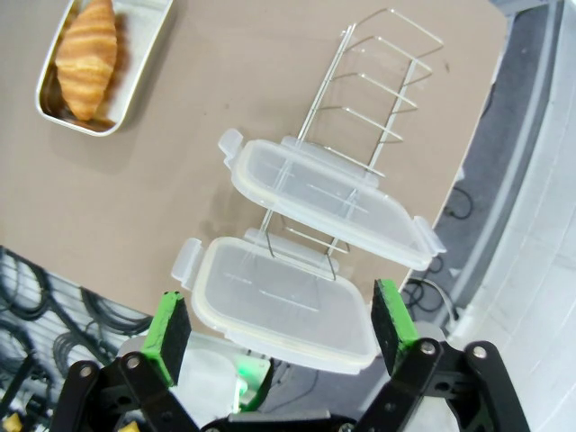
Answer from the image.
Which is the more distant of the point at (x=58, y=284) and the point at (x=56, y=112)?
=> Looks like the point at (x=58, y=284).
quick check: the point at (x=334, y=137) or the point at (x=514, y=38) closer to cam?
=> The nearer one is the point at (x=334, y=137).
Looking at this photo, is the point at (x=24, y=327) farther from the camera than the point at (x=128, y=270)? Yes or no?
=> Yes.
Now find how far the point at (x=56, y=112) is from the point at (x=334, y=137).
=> Best guess: 35.1 cm.
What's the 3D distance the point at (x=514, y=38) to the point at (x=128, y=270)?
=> They're about 198.1 cm apart.
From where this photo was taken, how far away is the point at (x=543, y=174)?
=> The point at (x=543, y=174) sits about 121.9 cm away.
